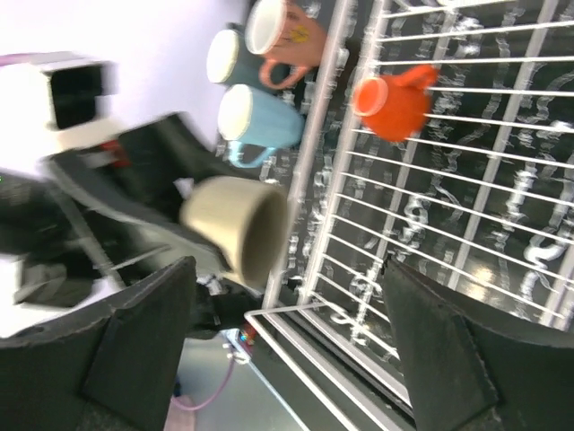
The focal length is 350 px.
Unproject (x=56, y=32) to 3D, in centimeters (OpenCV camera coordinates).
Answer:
(-40.8, -32.6, 60.7)

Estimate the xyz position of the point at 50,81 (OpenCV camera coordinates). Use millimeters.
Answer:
(-149, -86, 216)

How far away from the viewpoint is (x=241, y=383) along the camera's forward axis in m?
0.65

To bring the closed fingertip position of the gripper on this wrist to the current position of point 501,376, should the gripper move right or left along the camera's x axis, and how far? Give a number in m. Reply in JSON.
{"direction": "right", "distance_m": 0.040}

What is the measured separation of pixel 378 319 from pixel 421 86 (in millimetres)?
267

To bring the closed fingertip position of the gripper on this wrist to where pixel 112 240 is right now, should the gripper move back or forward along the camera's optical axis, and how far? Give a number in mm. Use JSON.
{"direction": "forward", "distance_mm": 73}

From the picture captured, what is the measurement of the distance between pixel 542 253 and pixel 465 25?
0.812 ft

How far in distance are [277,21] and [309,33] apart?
0.05m

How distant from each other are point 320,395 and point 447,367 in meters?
0.25

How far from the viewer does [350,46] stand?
1.631ft

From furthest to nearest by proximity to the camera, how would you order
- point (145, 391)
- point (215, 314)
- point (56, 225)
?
point (215, 314), point (56, 225), point (145, 391)

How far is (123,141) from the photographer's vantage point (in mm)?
248

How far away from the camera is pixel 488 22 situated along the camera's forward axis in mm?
351

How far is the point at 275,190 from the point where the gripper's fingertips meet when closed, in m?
0.08

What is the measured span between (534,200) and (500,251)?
54 mm

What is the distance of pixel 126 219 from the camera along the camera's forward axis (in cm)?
20.1

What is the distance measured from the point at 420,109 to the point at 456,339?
0.31 m

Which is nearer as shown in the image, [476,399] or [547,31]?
[476,399]

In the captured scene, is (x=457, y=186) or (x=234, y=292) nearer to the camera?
(x=457, y=186)

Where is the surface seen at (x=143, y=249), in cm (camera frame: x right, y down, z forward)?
(-9.2, 1.8, 21.7)

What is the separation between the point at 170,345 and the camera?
0.388ft

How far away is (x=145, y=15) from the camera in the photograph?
67.2 cm

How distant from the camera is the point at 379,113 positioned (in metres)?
0.33

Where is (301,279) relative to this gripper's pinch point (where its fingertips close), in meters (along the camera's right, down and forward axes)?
(0.019, 0.074, 0.394)

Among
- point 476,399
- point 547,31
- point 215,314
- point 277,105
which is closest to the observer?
point 476,399

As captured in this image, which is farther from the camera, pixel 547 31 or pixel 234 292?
pixel 234 292

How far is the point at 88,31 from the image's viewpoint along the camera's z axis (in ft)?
2.07
